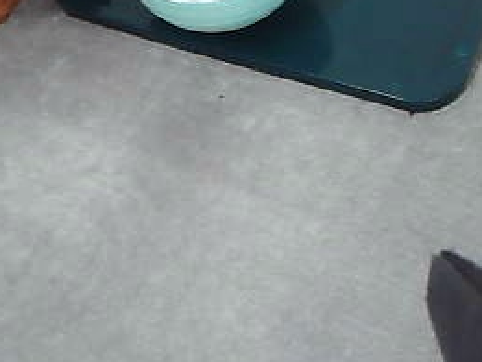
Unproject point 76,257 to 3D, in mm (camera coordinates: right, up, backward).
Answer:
(-87, -41, -440)

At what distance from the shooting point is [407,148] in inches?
17.63

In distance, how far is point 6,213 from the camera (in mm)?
461

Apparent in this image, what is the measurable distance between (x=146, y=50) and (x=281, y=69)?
0.088 m

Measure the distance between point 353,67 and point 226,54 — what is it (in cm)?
7.4

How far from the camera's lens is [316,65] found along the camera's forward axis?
47.8 cm

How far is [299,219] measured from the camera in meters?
0.435

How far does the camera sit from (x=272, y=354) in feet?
1.319

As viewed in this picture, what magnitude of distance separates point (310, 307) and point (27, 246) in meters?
0.154

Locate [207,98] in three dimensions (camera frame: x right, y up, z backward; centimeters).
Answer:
(-1.9, 4.7, -48.4)

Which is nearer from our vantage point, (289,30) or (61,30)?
(289,30)

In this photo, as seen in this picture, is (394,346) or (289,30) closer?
(394,346)

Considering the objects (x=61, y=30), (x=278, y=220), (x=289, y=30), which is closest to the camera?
(x=278, y=220)

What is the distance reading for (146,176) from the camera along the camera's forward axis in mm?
461

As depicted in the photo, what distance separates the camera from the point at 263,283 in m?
0.420

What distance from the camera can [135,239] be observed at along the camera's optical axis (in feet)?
1.449

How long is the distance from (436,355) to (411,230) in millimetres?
61
